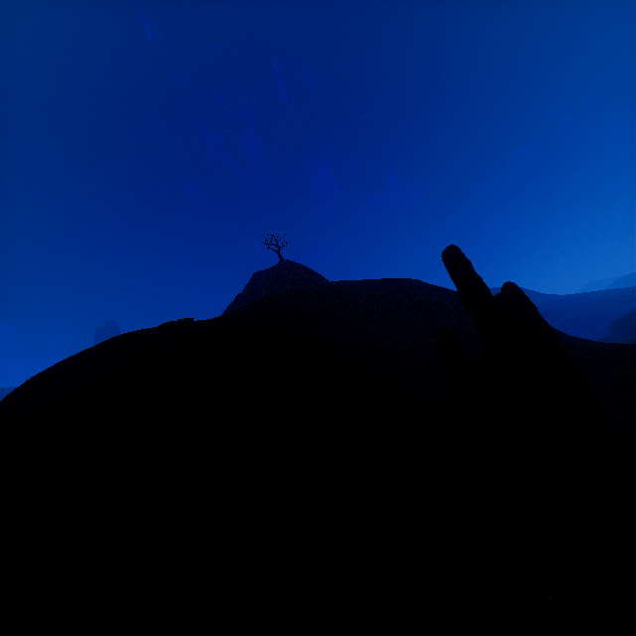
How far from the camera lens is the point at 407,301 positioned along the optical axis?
23.3 metres

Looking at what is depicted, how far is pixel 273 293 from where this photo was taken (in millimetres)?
28094

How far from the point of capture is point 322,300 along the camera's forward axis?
1948cm

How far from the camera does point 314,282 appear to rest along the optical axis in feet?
99.5

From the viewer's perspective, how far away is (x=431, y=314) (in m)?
22.2

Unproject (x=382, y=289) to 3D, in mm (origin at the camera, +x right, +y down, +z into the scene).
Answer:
(4941, -2183, 24516)

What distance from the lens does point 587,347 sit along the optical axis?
1728 centimetres

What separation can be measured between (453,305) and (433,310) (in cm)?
173

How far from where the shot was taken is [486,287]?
4.74 meters

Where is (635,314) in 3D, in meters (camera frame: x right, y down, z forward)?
(56.63, -0.62, 56.72)

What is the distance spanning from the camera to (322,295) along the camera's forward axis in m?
20.4

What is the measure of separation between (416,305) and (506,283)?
18.4 metres

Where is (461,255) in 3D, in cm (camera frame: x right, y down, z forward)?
(223, -97, 494)

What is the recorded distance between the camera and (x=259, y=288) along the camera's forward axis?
32406 millimetres
